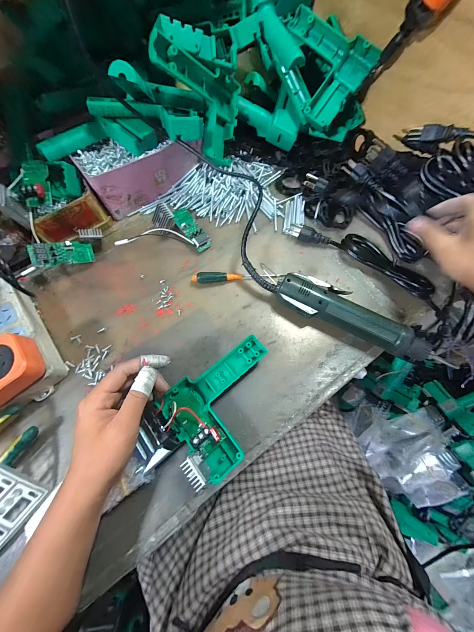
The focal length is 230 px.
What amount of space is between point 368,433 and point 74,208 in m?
1.052

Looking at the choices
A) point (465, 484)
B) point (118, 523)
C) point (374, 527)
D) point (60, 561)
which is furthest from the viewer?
point (465, 484)

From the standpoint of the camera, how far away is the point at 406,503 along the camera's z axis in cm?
82.8

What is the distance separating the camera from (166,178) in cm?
40.3

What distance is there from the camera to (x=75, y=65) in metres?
0.370

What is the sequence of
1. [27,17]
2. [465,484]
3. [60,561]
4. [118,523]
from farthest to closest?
[465,484]
[27,17]
[118,523]
[60,561]

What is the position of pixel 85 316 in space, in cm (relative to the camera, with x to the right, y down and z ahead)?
(-22.9, 0.1, 35.5)

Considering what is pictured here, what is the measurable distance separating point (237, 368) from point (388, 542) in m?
0.296

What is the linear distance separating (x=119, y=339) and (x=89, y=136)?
321 mm

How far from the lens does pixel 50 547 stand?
20.3 cm

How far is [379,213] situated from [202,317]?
343 mm

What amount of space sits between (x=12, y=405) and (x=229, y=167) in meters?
0.481

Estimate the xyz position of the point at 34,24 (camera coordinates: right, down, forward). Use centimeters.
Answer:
(-29.8, -42.9, 34.4)

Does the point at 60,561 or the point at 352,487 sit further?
the point at 352,487

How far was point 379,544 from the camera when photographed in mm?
298

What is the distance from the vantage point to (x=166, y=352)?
33.5cm

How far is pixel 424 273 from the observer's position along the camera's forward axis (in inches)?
14.82

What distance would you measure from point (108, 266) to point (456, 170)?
1.745ft

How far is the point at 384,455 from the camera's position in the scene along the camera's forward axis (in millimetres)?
843

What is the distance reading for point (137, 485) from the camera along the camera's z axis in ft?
0.855

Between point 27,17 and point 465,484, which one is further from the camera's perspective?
point 465,484

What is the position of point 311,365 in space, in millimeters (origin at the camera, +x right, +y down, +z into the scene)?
(104, 69, 328)

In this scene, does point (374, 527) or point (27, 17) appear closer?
point (374, 527)
